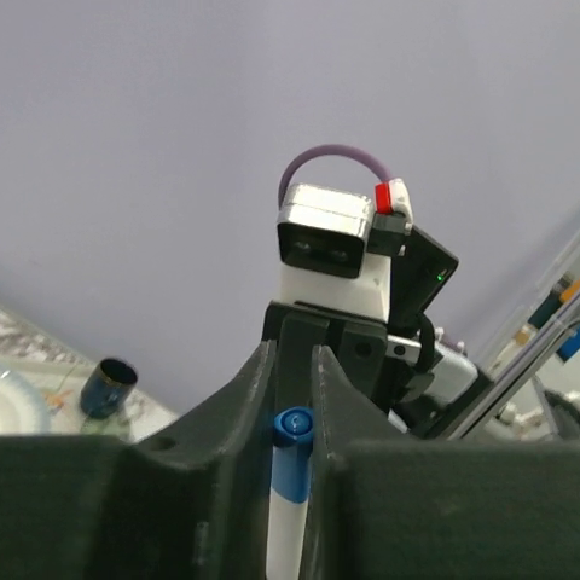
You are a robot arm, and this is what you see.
width of the dark cup? Round it.
6cm.

How long is the dark cup in actual size? Round it.
10cm.

How far is the dark cup located at [109, 387] away from the blue cap located at [291, 425]? Round it.
64cm.

Work out how far the dark cup is from the camera's viewpoint. Round it.
69cm.

